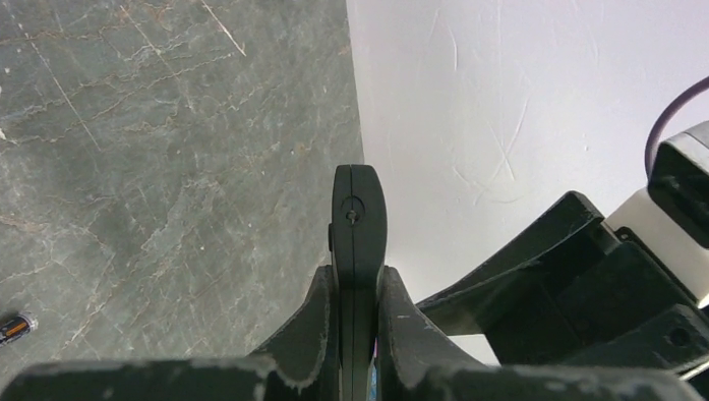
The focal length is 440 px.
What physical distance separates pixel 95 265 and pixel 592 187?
0.720 meters

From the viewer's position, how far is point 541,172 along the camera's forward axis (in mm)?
736

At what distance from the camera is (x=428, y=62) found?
28.99 inches

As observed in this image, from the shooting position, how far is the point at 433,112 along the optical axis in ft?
2.480

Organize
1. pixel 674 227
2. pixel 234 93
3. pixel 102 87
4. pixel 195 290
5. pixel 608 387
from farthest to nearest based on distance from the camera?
pixel 234 93 → pixel 195 290 → pixel 102 87 → pixel 674 227 → pixel 608 387

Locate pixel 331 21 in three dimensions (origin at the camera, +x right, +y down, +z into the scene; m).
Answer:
(-0.033, -0.255, 0.640)

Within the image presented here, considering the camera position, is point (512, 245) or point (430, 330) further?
point (512, 245)

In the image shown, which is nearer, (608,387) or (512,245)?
(608,387)

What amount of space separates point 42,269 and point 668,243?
307 millimetres

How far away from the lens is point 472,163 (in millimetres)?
762

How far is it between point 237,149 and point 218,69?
6.8 cm

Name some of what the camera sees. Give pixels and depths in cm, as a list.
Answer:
- remote control (357, 228): 11.1 cm

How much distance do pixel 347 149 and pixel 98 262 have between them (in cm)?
47.4

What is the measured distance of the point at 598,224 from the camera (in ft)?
0.710

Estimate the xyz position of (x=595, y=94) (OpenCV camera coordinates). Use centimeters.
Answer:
(37.8, -16.6, 68.2)

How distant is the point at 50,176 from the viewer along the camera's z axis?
231mm

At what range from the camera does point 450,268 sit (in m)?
0.828

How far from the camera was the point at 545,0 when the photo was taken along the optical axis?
668 mm
